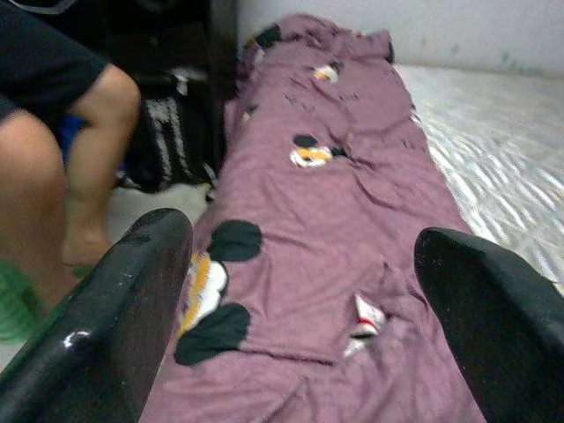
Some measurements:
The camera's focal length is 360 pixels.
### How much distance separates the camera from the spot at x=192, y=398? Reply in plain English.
34.3 centimeters from the camera.

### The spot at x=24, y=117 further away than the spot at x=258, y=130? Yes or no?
No

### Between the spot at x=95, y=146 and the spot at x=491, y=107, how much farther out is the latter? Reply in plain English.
Roughly 25.4 centimeters farther from the camera.

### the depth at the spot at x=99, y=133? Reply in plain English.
About 79.8 centimeters.

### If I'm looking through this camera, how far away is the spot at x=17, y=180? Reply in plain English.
Close to 50.9 centimeters.

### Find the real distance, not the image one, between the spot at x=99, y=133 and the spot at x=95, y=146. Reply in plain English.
Looks like 3.4 centimeters.

